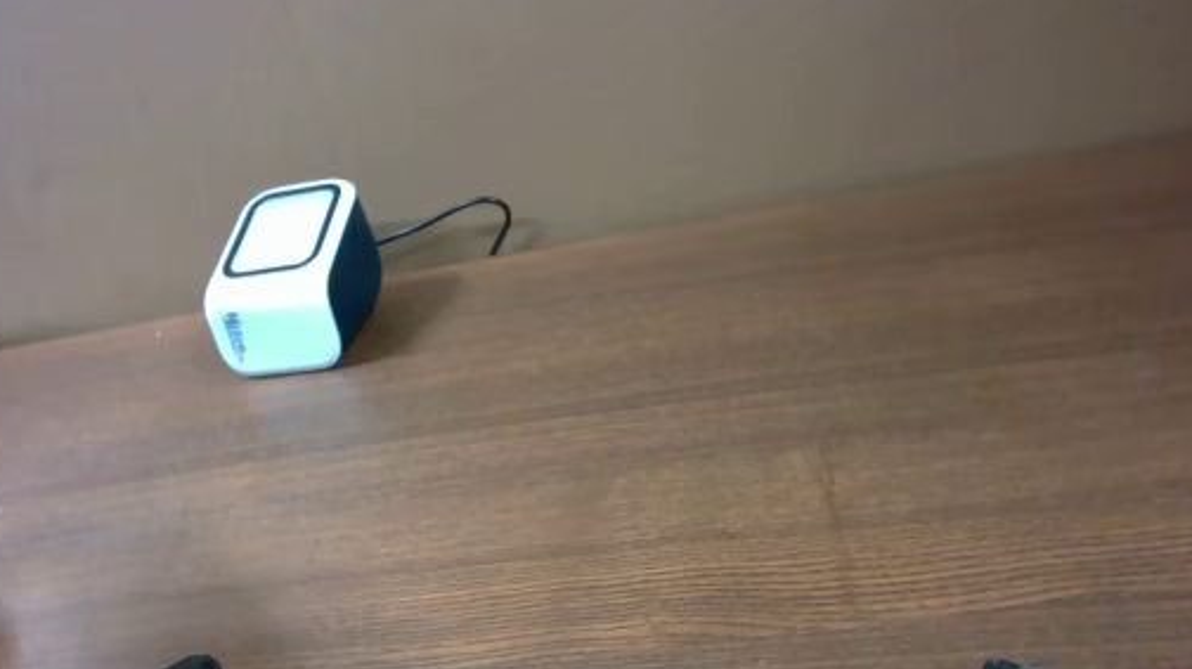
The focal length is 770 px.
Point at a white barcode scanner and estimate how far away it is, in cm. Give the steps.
Pixel: (294, 284)
Opposite edges: (209, 287), (380, 268)
Apparent size = √((380 - 209)² + (287 - 268)²) = 172 px
True size ≈ 11.1 cm
Distance from the camera = focal length · true size / apparent size = 770 · 11.1 / 172 = 49.7 cm
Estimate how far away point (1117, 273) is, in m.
0.412
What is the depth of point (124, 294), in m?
0.647
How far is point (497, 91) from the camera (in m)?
0.546
